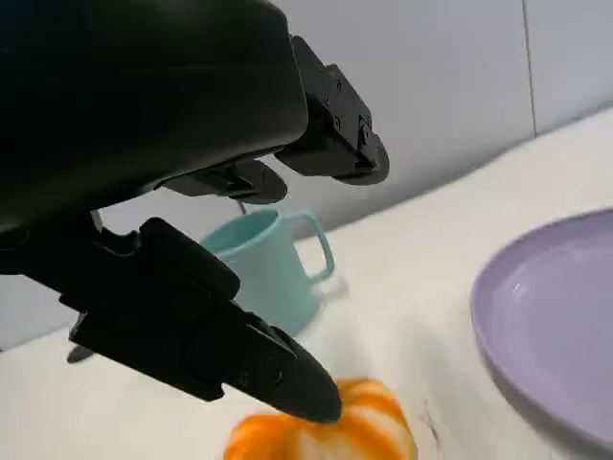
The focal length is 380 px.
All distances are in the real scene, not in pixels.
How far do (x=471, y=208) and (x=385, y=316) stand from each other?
0.195m

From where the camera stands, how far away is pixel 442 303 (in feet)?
1.028

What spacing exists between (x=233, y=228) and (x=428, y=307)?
200mm

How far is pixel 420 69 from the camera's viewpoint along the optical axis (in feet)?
1.524

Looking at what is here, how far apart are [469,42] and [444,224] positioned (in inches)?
9.00

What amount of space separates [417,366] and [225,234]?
0.716ft

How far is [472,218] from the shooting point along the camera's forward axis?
417 mm

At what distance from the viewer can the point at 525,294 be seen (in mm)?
272

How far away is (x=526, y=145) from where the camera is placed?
533 millimetres

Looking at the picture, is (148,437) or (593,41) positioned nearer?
(148,437)

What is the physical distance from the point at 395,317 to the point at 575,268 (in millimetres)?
139

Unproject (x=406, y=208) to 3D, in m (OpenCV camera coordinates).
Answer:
(0.127, -0.031, 0.505)

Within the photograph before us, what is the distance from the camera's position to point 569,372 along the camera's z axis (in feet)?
0.684

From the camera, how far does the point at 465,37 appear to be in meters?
0.453

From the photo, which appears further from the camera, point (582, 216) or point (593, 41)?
point (593, 41)

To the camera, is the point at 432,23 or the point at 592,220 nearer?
the point at 592,220

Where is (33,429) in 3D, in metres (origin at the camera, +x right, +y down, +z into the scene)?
(-0.281, 0.201, 0.376)

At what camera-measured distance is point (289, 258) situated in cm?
33.5

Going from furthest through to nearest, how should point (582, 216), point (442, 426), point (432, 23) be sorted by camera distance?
point (432, 23)
point (582, 216)
point (442, 426)

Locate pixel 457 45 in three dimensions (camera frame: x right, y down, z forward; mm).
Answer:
(177, -228, 456)

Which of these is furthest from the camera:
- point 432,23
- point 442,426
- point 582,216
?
point 432,23

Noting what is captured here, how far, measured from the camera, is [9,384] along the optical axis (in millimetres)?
489

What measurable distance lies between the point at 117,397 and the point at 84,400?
4.8cm
